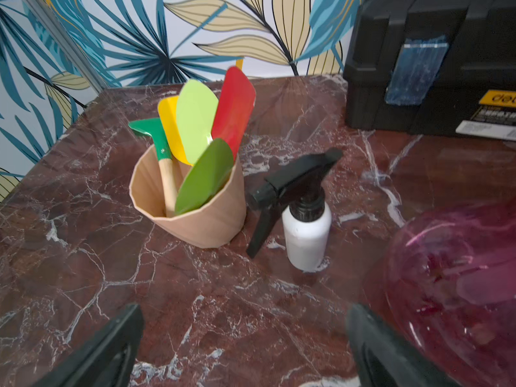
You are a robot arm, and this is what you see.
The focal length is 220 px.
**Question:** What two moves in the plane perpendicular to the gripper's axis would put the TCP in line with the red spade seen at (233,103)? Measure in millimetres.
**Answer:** 12 mm left, then 61 mm up

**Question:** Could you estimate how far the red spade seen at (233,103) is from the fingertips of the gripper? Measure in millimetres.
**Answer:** ~194 mm

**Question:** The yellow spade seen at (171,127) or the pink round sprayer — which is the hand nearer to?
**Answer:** The pink round sprayer

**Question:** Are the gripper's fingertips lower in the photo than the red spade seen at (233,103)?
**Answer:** Yes

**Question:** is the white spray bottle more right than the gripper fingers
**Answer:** Yes

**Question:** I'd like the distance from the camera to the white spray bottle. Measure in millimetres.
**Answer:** ~204 mm

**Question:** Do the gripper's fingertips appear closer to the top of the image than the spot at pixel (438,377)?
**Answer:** Yes

